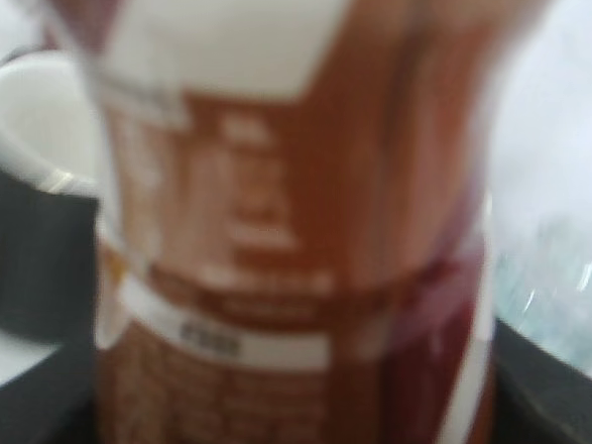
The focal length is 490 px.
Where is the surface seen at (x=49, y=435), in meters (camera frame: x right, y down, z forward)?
(-0.030, 0.026, 0.061)

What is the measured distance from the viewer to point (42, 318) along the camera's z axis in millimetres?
168

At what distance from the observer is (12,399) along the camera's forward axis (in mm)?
71

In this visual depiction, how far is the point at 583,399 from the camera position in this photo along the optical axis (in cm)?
6.9

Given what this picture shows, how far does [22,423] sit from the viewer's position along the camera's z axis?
0.065 m

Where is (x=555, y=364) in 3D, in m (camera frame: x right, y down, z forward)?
(0.040, 0.022, 0.078)

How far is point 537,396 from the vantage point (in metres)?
0.070

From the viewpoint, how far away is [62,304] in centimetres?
17.2

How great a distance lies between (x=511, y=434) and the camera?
0.212 feet

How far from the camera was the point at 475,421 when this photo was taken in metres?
0.077

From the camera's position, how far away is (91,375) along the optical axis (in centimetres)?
7.7
